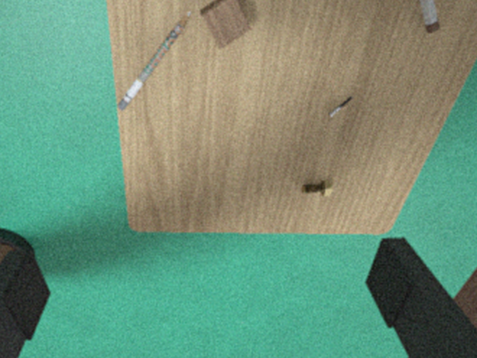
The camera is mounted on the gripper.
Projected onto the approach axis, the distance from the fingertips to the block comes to 25.2 centimeters.
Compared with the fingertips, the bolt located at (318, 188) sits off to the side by 14.4 centimeters to the right.
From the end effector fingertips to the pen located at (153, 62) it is 27.8 centimeters.
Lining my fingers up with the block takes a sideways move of 2.1 centimeters to the right.
